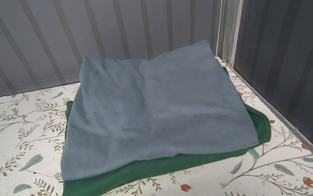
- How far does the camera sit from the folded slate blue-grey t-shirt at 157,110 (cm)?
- around 26.7 cm
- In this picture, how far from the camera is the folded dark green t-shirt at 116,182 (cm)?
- around 21.2 cm
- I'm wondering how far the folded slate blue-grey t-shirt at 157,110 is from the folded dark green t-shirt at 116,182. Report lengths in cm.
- around 10.7 cm
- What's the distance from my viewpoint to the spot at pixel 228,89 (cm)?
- around 25.9 cm
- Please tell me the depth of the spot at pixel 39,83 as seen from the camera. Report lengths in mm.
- around 468 mm
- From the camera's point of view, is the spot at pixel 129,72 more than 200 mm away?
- yes
